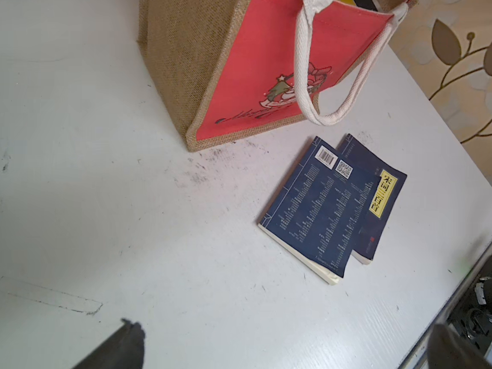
Operator: Which direction, right or left, do you sweep the navy book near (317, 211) to get it farther from the gripper, as the camera sees it?
Robot: Right
Operator: From the camera's view, to sweep the navy book away from the gripper, do you sweep to the right?
Robot: Yes
